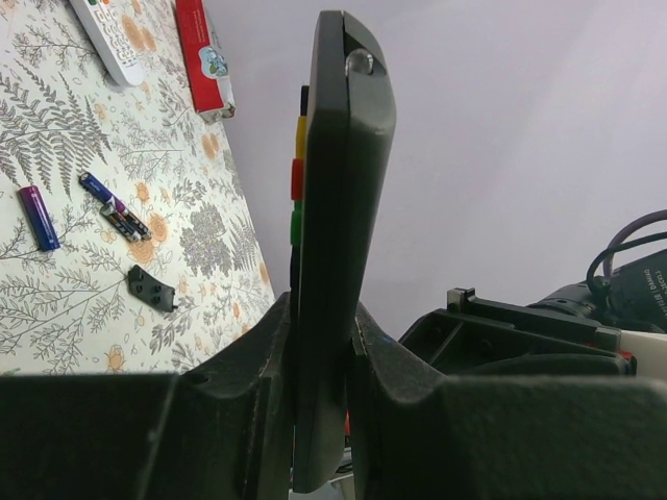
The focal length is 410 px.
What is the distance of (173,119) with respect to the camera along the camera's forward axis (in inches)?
20.51

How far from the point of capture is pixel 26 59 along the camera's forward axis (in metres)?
0.295

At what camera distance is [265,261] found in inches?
31.53

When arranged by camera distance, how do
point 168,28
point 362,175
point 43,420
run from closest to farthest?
1. point 43,420
2. point 362,175
3. point 168,28

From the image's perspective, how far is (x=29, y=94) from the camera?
0.948 ft

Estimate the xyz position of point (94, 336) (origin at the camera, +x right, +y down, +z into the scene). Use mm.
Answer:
(-167, 60, 292)

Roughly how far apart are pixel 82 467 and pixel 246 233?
681mm

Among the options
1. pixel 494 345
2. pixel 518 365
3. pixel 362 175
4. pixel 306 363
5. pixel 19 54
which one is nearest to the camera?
pixel 362 175

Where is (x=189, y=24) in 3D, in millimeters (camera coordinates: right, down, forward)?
(-206, -347, 612)

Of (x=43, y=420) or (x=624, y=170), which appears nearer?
(x=43, y=420)

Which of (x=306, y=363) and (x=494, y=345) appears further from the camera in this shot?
(x=494, y=345)

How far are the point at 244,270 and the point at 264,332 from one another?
0.548 metres

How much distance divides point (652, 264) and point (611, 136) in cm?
60.5

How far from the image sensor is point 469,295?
0.244 meters

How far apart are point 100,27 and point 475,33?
599 mm

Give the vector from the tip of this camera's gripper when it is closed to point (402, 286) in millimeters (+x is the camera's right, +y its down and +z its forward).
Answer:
(150, 46, 637)

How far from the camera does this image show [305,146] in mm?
60

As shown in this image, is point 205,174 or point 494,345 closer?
point 494,345

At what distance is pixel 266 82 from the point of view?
29.51 inches

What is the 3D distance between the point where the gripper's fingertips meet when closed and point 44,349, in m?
0.202

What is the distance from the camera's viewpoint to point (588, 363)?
175 mm

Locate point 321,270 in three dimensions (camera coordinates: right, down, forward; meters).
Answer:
(-0.001, 0.003, 0.073)

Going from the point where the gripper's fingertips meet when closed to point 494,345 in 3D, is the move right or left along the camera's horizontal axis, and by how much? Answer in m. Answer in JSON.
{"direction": "right", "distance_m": 0.090}

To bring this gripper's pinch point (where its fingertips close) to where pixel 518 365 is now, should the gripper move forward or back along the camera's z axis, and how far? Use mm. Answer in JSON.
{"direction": "forward", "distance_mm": 38}

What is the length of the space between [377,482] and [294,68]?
0.777m

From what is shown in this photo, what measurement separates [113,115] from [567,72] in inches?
28.19

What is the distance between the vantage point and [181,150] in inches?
20.59
